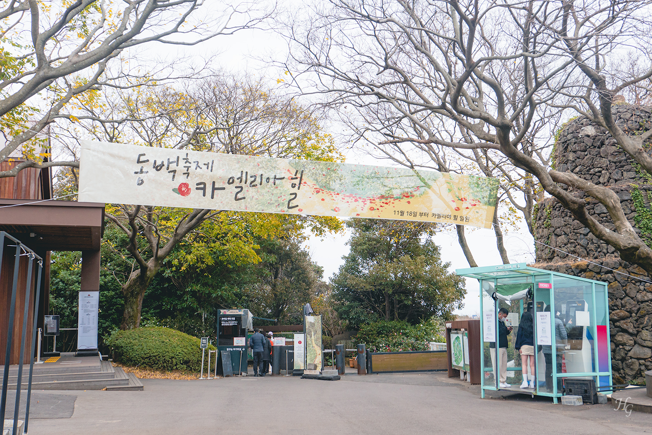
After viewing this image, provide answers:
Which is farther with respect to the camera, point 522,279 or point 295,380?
point 295,380

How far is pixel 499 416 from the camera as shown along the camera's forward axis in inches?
340

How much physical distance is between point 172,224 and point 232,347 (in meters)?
5.51

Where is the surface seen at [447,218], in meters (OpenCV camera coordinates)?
(2.20, 0.02, 9.36)

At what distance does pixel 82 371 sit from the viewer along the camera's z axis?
43.2 ft

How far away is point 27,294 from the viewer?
25.5 feet

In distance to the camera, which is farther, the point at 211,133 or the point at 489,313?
the point at 211,133

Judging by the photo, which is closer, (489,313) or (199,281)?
(489,313)

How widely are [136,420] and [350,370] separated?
1364 cm

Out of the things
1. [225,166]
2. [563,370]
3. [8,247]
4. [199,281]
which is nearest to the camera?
[225,166]

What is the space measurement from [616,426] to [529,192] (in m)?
10.1

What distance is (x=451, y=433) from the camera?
7.30m

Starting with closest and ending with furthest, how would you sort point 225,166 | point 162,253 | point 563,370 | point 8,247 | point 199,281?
point 225,166 → point 563,370 → point 8,247 → point 162,253 → point 199,281

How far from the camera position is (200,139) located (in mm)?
17359

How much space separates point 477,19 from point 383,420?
7.31 meters

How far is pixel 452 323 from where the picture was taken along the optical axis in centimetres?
1648

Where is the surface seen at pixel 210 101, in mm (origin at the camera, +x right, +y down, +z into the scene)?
(-3619, -3612, 16203)

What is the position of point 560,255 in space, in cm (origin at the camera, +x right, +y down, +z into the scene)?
(652, 106, 1443)

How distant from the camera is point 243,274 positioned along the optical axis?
25359mm

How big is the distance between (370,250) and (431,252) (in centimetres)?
309

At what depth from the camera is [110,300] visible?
916 inches

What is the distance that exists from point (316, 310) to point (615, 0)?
68.1ft

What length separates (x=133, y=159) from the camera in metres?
8.34
